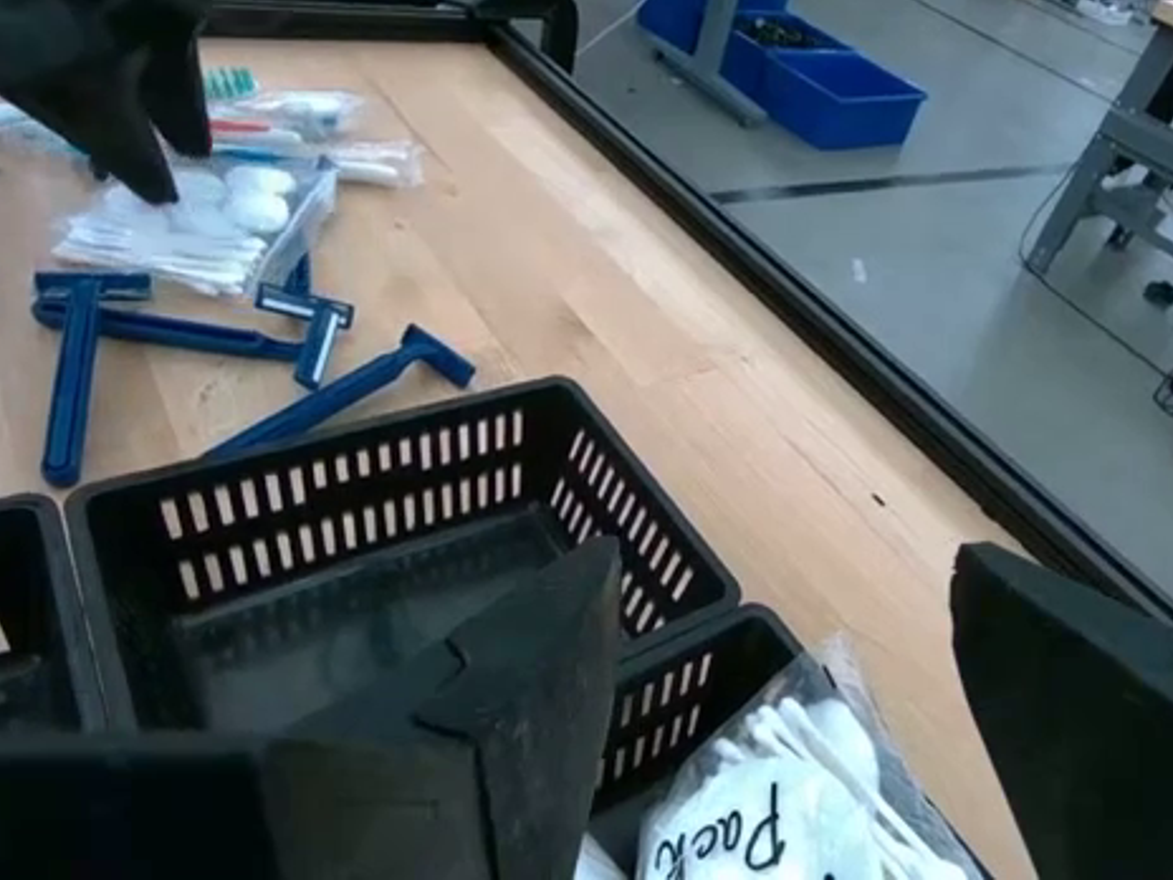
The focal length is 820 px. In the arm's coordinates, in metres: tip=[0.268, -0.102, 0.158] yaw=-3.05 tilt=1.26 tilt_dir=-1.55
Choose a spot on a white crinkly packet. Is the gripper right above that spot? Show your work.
White crinkly packet: pixel (749, 818)
Going straight down, the gripper lands: below the image
Error right in the image ≈ 0.025 m
Error up in the image ≈ 0.022 m
Image right, in the arm's axes = (cos(yaw), sin(yaw)) = (cos(-3.05), sin(-3.05)) = (-0.996, -0.091)
Image up, in the arm's axes = (-sin(yaw), cos(yaw)) = (0.091, -0.996)
Move = error right × image right + error up × image up = 0.025 × (-0.996, -0.091) + 0.022 × (0.091, -0.996) = (-0.023, -0.024) m
Goal = tip + move = (0.268, -0.102) + (-0.023, -0.024) = (0.245, -0.126) m
Distance to move = √((-0.023)² + (-0.024)²) = 0.033 m
Lined up (within 0.02 m)? 0.033 ≥ 0.02, so no
